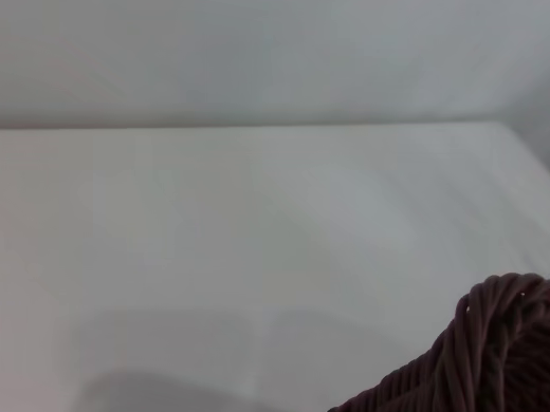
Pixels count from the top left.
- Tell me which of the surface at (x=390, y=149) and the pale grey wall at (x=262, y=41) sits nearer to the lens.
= pale grey wall at (x=262, y=41)
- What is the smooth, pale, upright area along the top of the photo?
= A wall or panel
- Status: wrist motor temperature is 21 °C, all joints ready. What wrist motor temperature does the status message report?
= 21 °C
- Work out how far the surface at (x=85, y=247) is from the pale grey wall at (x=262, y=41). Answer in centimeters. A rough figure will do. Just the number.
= 18
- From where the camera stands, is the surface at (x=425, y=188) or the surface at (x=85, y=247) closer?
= surface at (x=85, y=247)
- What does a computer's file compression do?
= It makes files take up less storage space by encoding their data more efficiently.
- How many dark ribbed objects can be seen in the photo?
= One
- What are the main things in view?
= A pale flat surface, a pale wall and a dark brown ribbed object
